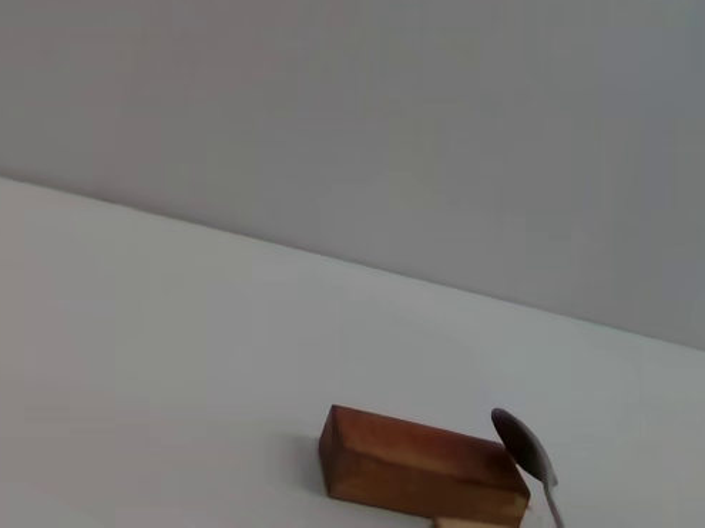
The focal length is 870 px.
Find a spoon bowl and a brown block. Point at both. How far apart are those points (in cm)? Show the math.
Spoon bowl: pixel (526, 449), depth: about 27.6 cm
Brown block: pixel (418, 466), depth: about 25.4 cm
Offset in the image plane: about 3.5 cm
Depth offset = 27.6 - 25.4 = 2.2 cm
Total distance = sqrt(offset in the image plane^2 + depth offset^2) = sqrt(3.5^2 + 2.2^2) = 4.1 cm
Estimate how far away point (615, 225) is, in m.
0.532
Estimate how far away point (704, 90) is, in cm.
51.5
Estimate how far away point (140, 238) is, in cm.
42.9
